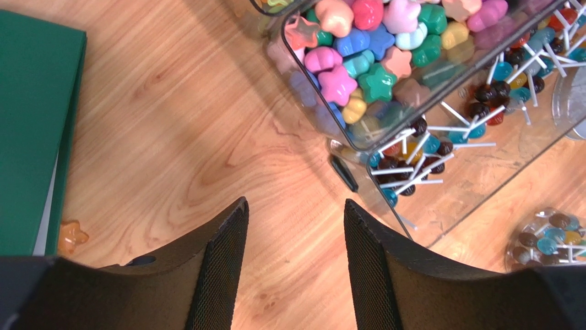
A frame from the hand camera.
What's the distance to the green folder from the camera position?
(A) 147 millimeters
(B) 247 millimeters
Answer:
(A) 147 millimeters
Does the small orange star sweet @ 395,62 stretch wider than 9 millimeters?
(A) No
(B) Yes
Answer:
(B) Yes
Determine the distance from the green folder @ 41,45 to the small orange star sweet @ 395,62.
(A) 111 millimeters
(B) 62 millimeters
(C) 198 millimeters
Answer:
(C) 198 millimeters
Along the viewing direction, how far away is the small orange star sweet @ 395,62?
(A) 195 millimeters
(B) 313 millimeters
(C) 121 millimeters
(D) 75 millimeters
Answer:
(A) 195 millimeters
